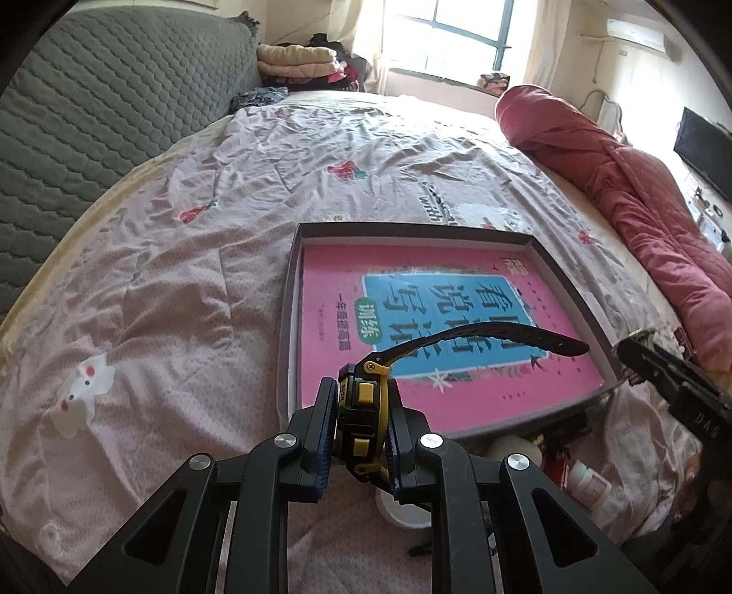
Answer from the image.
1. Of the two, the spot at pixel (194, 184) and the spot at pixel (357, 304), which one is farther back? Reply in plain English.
The spot at pixel (194, 184) is the farther one.
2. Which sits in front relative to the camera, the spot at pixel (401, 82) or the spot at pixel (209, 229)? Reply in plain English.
The spot at pixel (209, 229) is closest.
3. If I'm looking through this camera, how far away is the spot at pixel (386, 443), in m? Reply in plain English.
Maybe 0.083 m.
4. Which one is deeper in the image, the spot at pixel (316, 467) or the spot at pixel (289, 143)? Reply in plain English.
The spot at pixel (289, 143) sits farther back.
